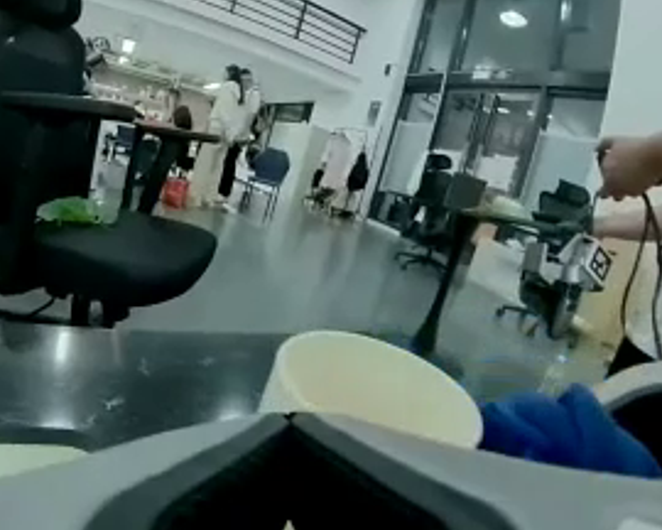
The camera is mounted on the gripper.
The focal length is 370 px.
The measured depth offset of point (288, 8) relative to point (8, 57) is 4.66m.
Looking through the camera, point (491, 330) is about 2.59m away.
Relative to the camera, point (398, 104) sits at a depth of 5.77m.
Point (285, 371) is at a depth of 0.13m.
